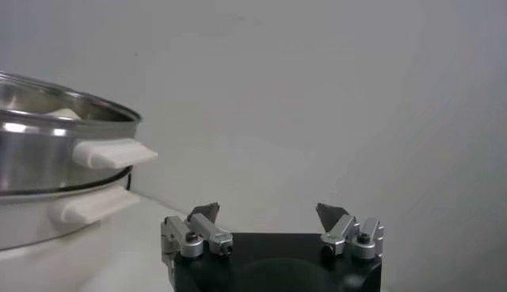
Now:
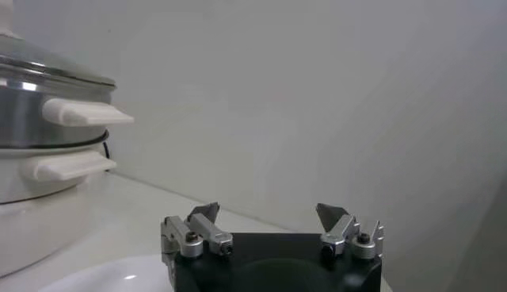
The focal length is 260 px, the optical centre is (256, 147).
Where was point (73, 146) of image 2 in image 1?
[98, 184]
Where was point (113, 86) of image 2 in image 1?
[138, 119]
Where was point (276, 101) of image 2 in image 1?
[299, 125]
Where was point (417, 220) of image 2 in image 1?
[449, 254]
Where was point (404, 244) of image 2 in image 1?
[434, 280]
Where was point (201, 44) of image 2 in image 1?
[224, 66]
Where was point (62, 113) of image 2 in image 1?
[91, 158]
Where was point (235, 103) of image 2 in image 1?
[257, 126]
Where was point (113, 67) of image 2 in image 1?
[137, 87]
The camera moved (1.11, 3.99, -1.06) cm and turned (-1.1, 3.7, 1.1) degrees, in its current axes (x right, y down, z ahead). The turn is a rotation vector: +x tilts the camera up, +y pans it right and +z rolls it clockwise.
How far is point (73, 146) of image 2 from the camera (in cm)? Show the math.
In image 1: (98, 184)
Lens distortion: small
With the camera's turn undone = (98, 184) rotated by (1.1, -3.7, -1.1) degrees = (75, 184)
Disparity in y = 184 - 146 = 38 px
Pixels from centre = 184 - 147 = 37 px
Depth = (focal length · move down - pixels from centre · move ahead) / disparity = (260 · 3.99 - 37 · (-1.06)) / 38 = (1037.4 - (-39.22)) / 38 = 1076.62 / 38 = 28.3 cm
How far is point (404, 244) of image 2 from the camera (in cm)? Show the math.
In image 1: (434, 280)
Lens distortion: small
With the camera's turn undone = (434, 280) rotated by (1.1, -3.7, -1.1) degrees = (411, 265)
Disparity in y = 265 - 244 = 21 px
Pixels from centre = 265 - 147 = 118 px
Depth = (focal length · move down - pixels from centre · move ahead) / disparity = (260 · 3.99 - 118 · (-1.06)) / 21 = (1037.4 - (-125.08)) / 21 = 1162.48 / 21 = 55.4 cm
